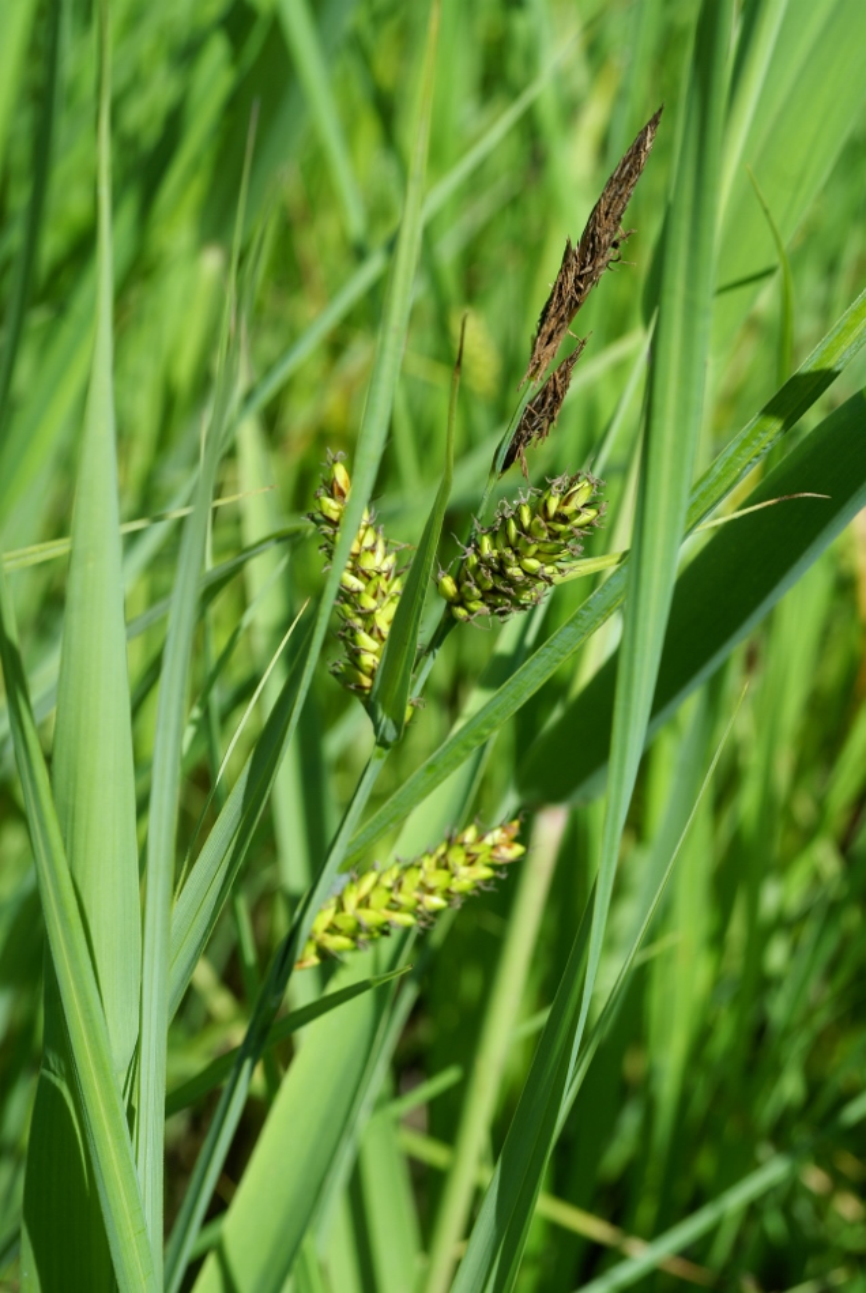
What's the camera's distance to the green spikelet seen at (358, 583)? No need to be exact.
Approximately 0.16 m.
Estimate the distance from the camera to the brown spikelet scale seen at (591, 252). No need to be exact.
Approximately 0.14 m.
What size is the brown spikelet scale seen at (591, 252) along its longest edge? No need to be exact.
Approximately 0.03 m.
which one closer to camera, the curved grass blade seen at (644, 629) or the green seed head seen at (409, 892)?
The curved grass blade.
